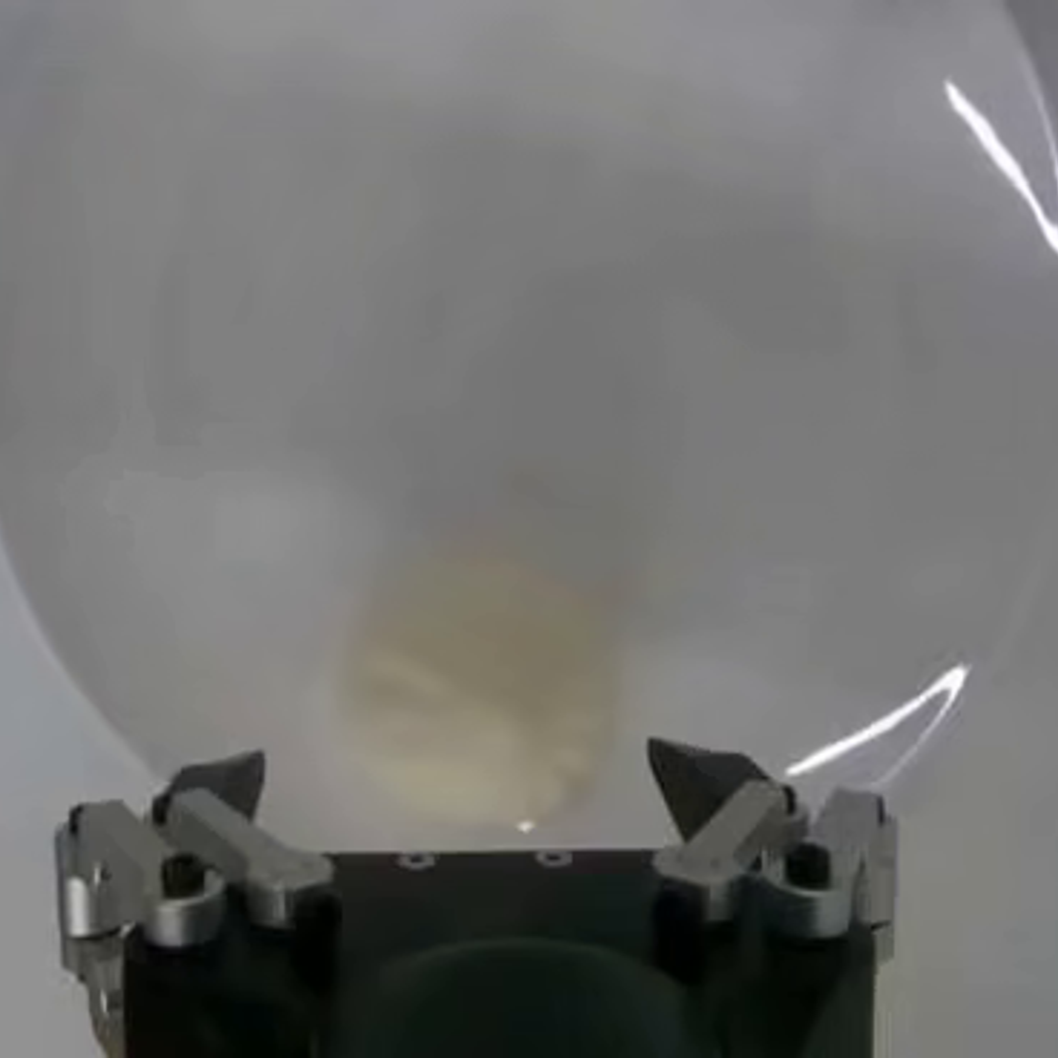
From where the picture was taken, the baozi near (475, 685) is about 0.284m away.
Edge to edge, the baozi near (475, 685) spans 0.084m.
